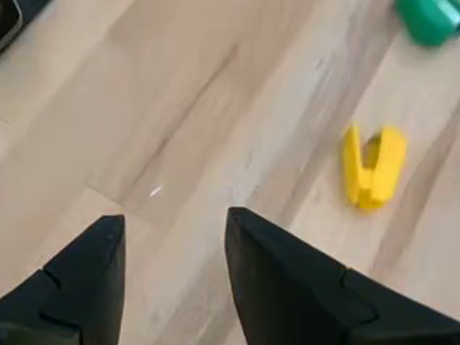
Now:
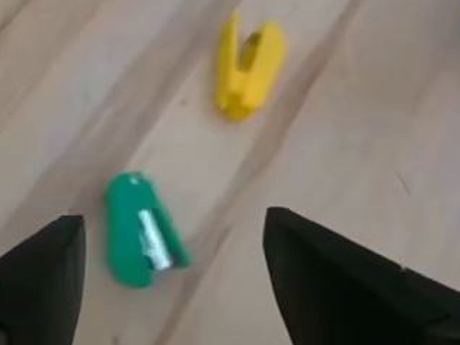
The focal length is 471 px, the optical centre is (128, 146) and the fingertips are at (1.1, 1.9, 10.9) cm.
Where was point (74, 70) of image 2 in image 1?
[221, 179]
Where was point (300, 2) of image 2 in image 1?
[413, 101]
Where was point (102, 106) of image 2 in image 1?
[247, 207]
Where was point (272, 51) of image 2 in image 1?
[394, 149]
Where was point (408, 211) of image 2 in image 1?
out of view
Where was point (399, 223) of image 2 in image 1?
out of view
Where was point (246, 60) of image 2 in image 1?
[370, 159]
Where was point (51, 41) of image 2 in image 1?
[200, 156]
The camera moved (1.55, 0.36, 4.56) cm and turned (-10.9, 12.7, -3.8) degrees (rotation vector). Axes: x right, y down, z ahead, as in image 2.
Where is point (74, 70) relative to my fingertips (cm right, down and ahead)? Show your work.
Same point in image 1: (221, 179)
Lens distortion: small
Corrected for the turn = (221, 179) rotated by (10.9, -12.7, 3.8) degrees = (116, 92)
Shift in x = 116 − 74 = 42 px
Pixels from centre = 116 − 128 = -12 px
Depth = (focal length × move right − pixels from centre × move ahead) ÷ shift = (471 × 1.55 − (-12) × 4.56) ÷ 42 = (730.05 − (-54.72)) ÷ 42 = 784.77 ÷ 42 = 18.7 cm
Right of the camera = (x − centre x) × depth ÷ focal length = (74 − 128) × 18.7 ÷ 471 = -2.1 cm
Down from the camera = (y − centre y) × depth ÷ focal length = (70 − 146) × 18.7 ÷ 471 = -3.0 cm
From the fingertips = (right, down, depth) − fingertips = (-2.1, -3.0, 18.7) − (1.1, 1.9, 10.9) = (-3.2, -4.9, 7.8) cm
Between the fingers? no
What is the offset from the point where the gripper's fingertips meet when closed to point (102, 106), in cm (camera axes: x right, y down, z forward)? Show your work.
Same point in image 1: (247, 207)
Lens distortion: small
Corrected for the turn = (247, 207) rotated by (10.9, -12.7, 3.8) degrees = (138, 120)
Shift in x = 138 − 102 = 36 px
Pixels from centre = 138 − 128 = 10 px
Depth = (focal length × move right − pixels from centre × move ahead) ÷ shift = (471 × 1.55 − 10 × 4.56) ÷ 36 = (730.05 − 45.6) ÷ 36 = 684.45 ÷ 36 = 19.0 cm
Right of the camera = (x − centre x) × depth ÷ focal length = (102 − 128) × 19.0 ÷ 471 = -1.0 cm
Down from the camera = (y − centre y) × depth ÷ focal length = (106 − 146) × 19.0 ÷ 471 = -1.6 cm
From the fingertips = (right, down, depth) − fingertips = (-1.0, -1.6, 19.0) − (1.1, 1.9, 10.9) = (-2.1, -3.5, 8.1) cm
Between the fingers? no
